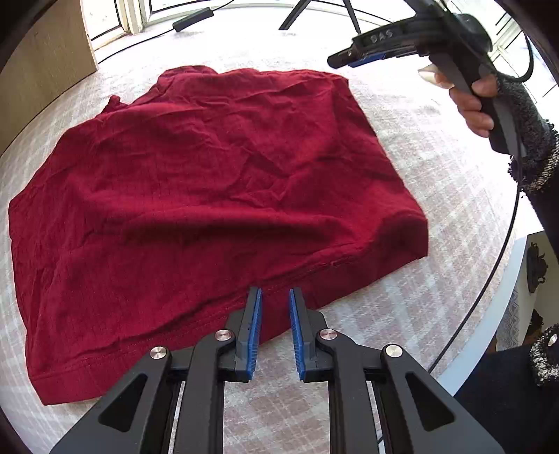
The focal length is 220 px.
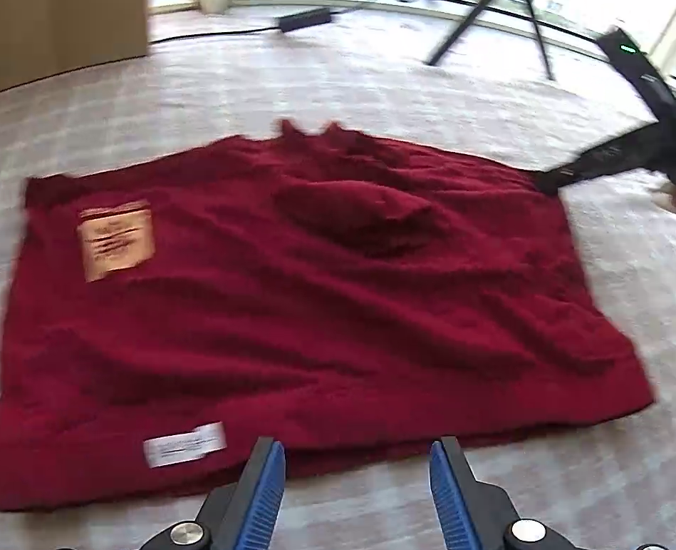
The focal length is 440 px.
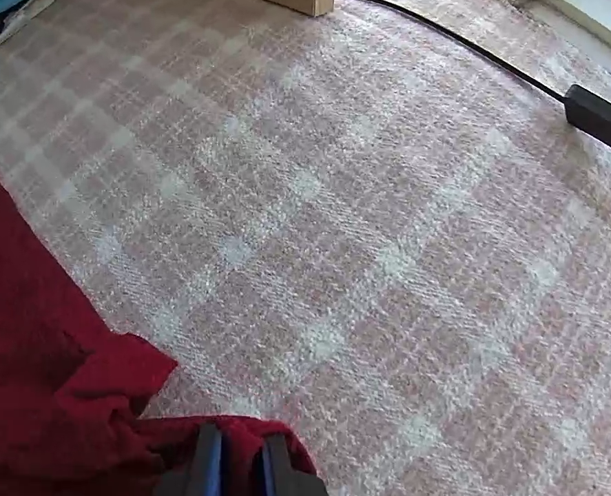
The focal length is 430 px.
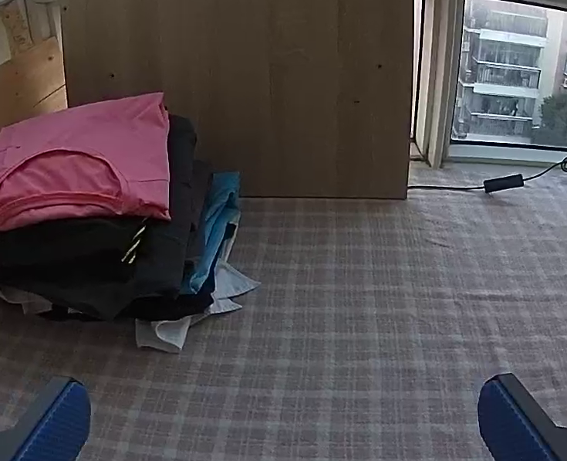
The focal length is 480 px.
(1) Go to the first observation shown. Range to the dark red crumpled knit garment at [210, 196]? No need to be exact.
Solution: 17 cm
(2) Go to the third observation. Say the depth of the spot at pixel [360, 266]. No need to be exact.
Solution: 14 cm
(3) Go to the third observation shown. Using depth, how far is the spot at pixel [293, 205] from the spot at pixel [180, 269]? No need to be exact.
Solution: 5 cm
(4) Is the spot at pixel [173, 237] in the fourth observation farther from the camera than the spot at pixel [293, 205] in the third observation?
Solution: Yes
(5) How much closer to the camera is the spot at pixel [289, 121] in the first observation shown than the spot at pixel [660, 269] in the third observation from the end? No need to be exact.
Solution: 19 cm
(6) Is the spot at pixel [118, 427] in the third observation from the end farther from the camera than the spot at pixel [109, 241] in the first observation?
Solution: Yes
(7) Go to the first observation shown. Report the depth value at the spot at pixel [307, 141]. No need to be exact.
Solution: 20 cm
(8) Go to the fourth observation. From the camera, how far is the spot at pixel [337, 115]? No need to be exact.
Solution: 64 cm
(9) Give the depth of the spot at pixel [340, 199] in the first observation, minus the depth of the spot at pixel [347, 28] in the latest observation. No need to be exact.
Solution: -39 cm
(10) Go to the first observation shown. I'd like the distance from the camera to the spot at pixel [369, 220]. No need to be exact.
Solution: 19 cm
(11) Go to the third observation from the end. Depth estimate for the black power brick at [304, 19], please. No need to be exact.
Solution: 50 cm
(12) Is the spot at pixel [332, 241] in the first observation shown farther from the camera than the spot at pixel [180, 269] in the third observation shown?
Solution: Yes
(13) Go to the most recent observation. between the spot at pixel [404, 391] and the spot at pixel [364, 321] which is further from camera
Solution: The spot at pixel [364, 321]
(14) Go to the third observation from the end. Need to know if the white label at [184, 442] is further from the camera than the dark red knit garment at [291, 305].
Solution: No
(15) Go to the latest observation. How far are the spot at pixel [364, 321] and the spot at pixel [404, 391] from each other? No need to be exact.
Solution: 10 cm
